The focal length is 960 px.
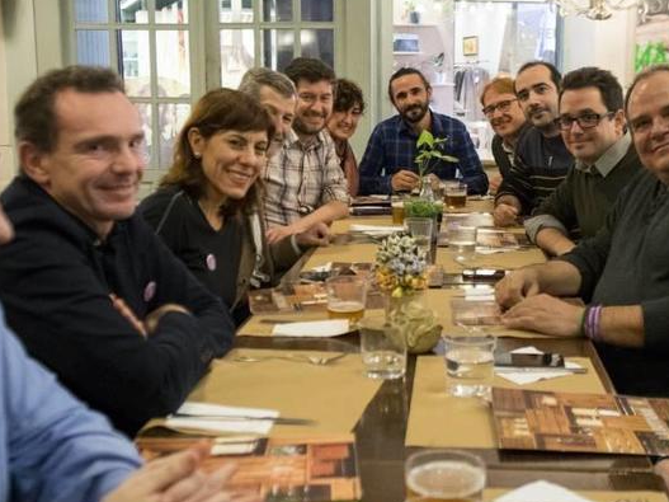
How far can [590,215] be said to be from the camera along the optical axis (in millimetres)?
3786

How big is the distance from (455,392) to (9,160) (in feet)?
16.9

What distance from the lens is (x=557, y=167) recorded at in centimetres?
470

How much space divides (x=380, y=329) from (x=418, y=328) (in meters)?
0.18

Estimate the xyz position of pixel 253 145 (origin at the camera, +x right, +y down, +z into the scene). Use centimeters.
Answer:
(-24, -32, 295)

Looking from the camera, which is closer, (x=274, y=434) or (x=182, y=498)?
(x=182, y=498)

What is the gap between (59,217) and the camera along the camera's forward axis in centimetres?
176

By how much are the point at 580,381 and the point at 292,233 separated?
6.67 ft

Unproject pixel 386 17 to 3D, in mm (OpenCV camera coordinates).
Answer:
(396, -1768, 7315)

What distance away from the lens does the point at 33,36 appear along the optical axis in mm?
6389

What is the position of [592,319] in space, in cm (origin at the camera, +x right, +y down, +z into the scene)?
(62, 16, 228)

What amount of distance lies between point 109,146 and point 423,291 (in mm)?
754

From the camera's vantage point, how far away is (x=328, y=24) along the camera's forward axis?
6485 mm

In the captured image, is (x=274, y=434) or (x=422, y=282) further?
(x=422, y=282)

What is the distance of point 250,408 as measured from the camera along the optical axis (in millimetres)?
1756

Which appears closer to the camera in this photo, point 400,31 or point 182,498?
point 182,498

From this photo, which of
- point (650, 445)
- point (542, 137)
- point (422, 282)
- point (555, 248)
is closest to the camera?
point (650, 445)

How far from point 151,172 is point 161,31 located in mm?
941

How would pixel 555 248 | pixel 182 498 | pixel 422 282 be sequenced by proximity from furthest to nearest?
pixel 555 248 > pixel 422 282 > pixel 182 498

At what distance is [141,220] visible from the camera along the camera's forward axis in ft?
7.16

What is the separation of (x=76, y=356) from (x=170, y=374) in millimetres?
160

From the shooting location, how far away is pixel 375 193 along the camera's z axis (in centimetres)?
603

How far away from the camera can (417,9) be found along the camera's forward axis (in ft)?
24.6
